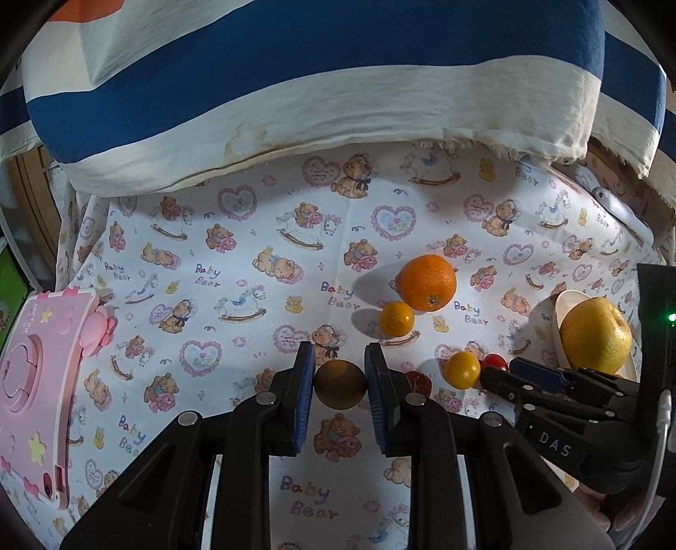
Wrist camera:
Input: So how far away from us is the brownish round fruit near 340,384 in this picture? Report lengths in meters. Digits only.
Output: 0.104
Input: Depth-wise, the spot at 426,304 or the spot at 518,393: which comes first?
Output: spot at 518,393
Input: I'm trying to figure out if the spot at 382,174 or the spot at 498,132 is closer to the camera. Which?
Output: spot at 498,132
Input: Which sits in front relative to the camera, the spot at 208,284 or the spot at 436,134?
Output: spot at 436,134
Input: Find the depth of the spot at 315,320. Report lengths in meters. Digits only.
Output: 0.214
